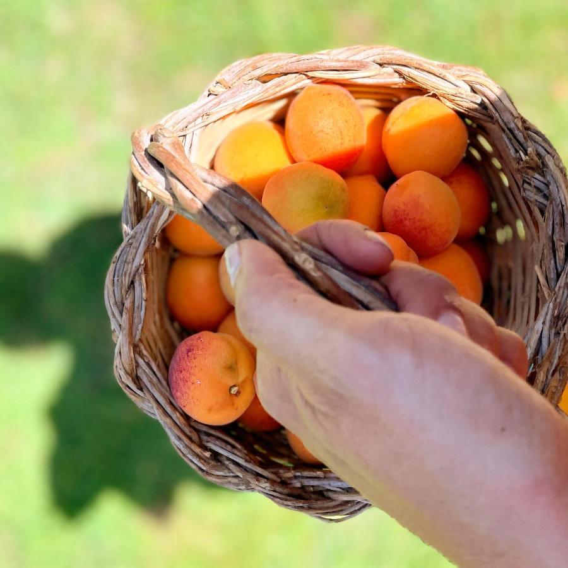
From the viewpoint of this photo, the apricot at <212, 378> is 0.43 m away.
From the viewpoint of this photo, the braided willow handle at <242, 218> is 0.35 m away.
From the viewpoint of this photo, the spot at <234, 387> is 0.43 m away.
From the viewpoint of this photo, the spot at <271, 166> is 0.47 m away.
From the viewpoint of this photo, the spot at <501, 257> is 0.52 m away.
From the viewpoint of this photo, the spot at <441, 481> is 0.31 m away.
